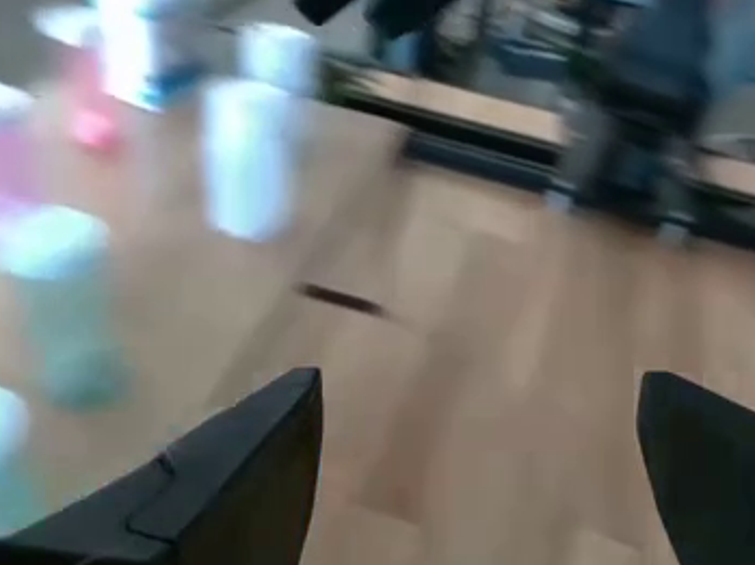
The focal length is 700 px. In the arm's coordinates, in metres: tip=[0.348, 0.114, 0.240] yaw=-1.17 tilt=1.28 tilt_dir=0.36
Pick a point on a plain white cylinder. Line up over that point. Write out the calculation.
Plain white cylinder: at (245, 139)
Where the gripper would land: below the picture
Gap right in the picture ~ -0.078 m
Gap up in the picture ~ 0.184 m
Picture right, in the arm's axes = (cos(yaw), sin(yaw)) = (cos(-1.17), sin(-1.17)) = (0.390, -0.921)
Picture up, in the arm's axes = (-sin(yaw), cos(yaw)) = (0.921, 0.390)
Move = gap right * picture right + gap up * picture up = -0.078 * (0.390, -0.921) + 0.184 * (0.921, 0.390) = (0.139, 0.144) m
Target = tip + move = (0.348, 0.114) + (0.139, 0.144) = (0.487, 0.258) m
Length of the move = sqrt(0.139**2 + 0.144**2) = 0.200 m
Lined up already (within 0.02 m)? 0.200 >= 0.02, so no
